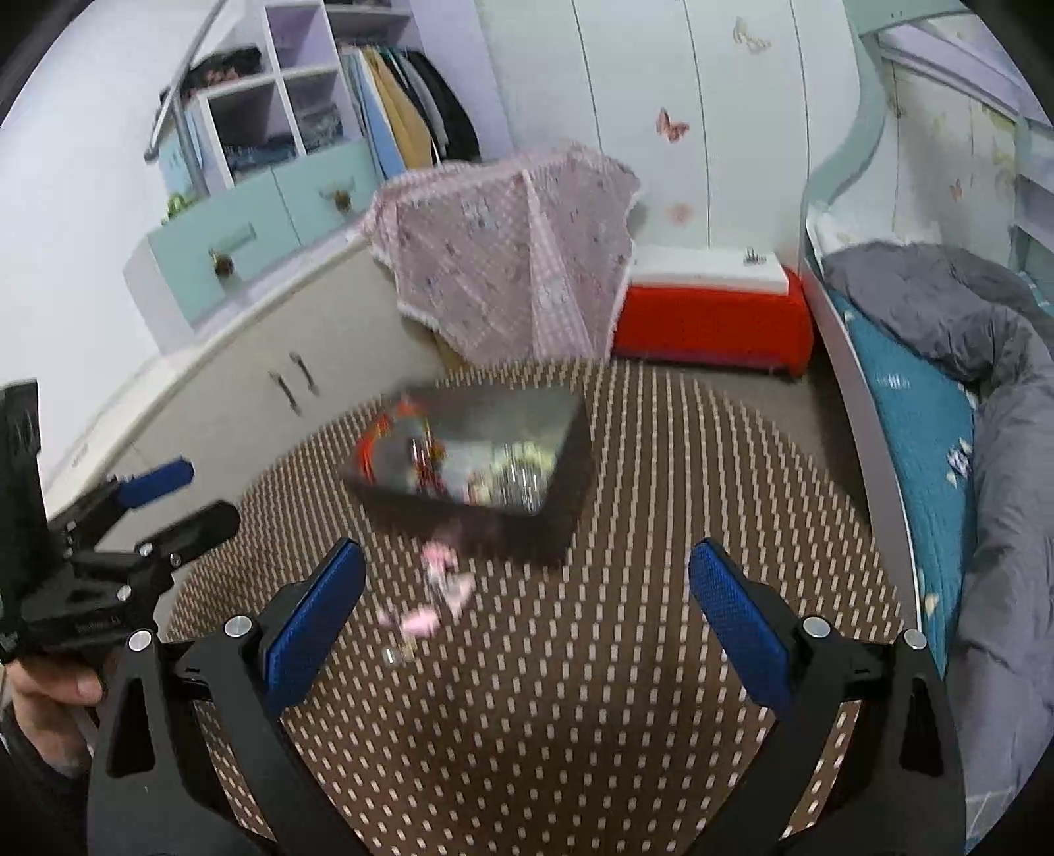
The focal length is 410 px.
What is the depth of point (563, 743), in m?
0.154
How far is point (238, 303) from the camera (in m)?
0.733
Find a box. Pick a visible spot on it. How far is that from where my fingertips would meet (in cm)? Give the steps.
Where the fingertips would meet: pixel (527, 541), depth ≈ 12.9 cm
Box: pixel (488, 471), depth ≈ 21.0 cm
Forward = object depth − fingertip depth = 21.0 − 12.9 = 8.1 cm
Right of the fingertips ≈ -2.0 cm
Down from the fingertips ≈ -1.5 cm
Distance = √(forward² + right² + down²) = √(8.1² + (-2.0)² + (-1.5)²) = 8.5 cm
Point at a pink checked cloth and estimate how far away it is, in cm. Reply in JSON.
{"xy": [510, 257], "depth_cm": 91.3}
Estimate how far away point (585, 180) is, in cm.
101.1
